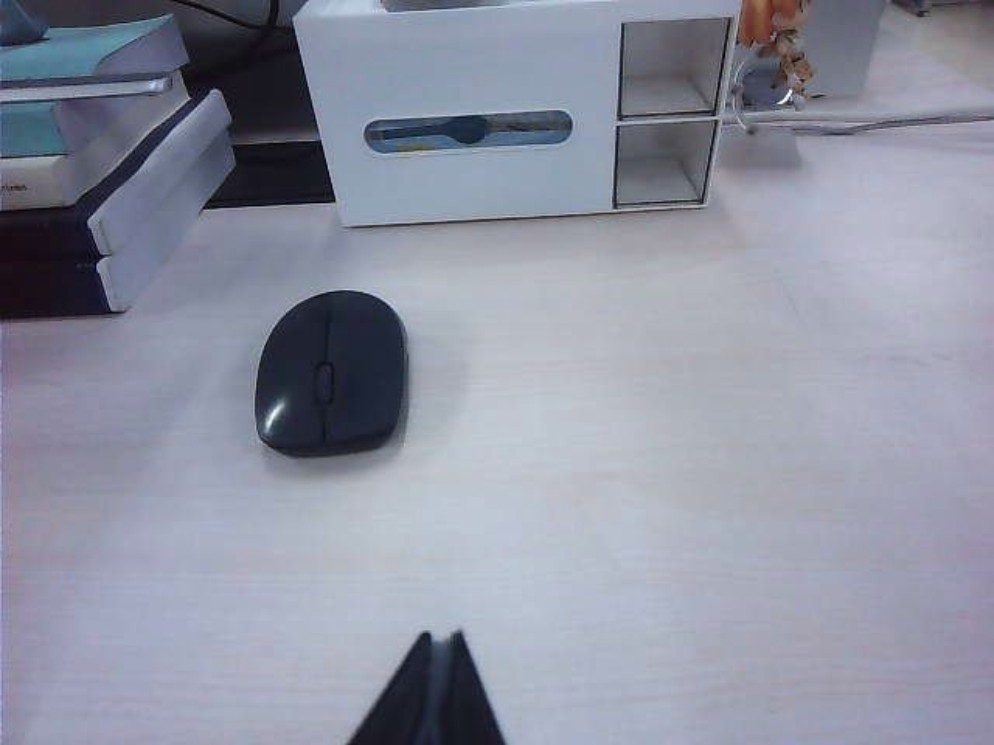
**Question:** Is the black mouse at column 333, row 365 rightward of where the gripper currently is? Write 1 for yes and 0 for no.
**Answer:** 0

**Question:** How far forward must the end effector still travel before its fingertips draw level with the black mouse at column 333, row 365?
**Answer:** 0.19 meters

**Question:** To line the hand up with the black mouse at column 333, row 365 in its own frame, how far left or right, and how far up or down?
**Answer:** left: 0.07 meters, down: 0.07 meters

